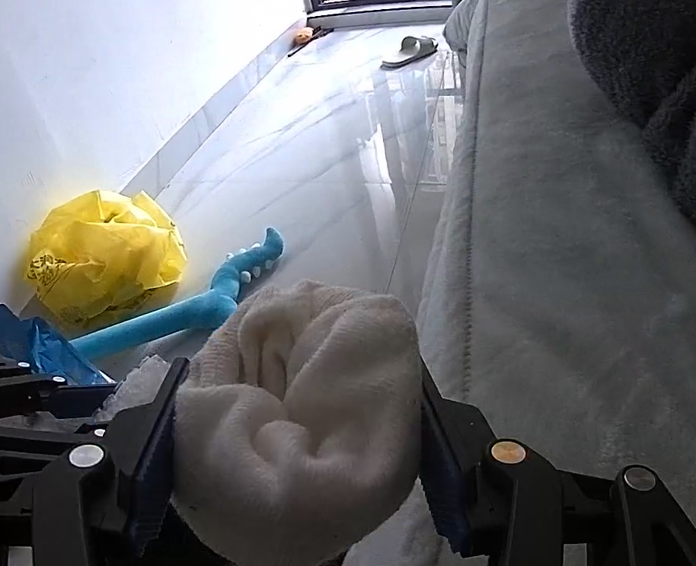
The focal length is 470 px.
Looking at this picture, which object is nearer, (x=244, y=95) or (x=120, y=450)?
(x=120, y=450)

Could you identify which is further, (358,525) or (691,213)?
(691,213)

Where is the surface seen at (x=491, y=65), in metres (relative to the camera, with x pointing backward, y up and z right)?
(-0.442, 0.226, 0.158)

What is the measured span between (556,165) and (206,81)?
4.368 feet

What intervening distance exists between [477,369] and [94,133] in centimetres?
107.6

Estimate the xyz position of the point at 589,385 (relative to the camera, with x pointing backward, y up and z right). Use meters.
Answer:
(-0.174, -0.044, 0.101)

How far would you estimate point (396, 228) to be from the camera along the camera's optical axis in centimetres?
93.3

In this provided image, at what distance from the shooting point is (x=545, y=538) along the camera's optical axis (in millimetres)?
58

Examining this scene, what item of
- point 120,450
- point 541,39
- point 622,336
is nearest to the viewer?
point 120,450

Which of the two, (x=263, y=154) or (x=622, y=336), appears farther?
(x=263, y=154)

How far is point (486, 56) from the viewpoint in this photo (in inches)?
18.52

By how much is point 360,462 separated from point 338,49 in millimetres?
1895

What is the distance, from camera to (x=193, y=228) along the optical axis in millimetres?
1054

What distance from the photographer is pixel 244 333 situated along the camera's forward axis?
103 millimetres

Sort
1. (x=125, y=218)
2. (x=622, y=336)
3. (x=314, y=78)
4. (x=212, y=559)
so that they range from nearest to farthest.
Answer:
(x=622, y=336), (x=212, y=559), (x=125, y=218), (x=314, y=78)

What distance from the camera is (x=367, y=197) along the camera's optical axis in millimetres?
1020

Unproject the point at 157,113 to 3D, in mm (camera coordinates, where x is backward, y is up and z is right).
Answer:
(-1152, 463, -520)

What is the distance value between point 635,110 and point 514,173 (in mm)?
107

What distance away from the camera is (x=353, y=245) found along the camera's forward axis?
0.919 meters

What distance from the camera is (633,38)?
0.753 feet

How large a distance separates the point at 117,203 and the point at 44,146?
219 millimetres

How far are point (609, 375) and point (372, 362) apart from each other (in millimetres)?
135

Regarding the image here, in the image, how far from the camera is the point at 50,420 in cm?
21.1
